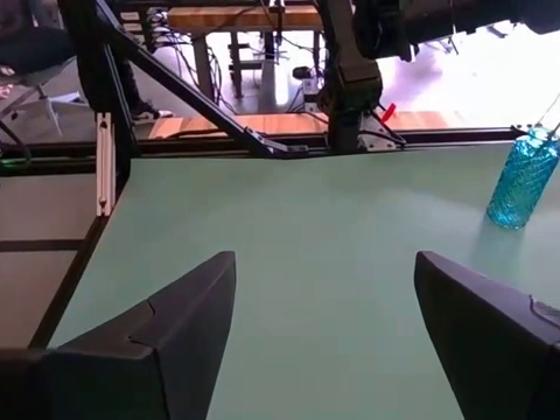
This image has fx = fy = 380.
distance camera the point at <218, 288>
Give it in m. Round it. ~0.09 metres
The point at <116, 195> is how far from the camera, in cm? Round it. ~59 centimetres
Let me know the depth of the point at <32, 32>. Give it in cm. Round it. ~227 centimetres
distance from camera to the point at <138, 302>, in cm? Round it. ~43 centimetres
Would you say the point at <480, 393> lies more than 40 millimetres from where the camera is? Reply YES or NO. YES
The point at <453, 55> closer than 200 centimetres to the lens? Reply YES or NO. NO
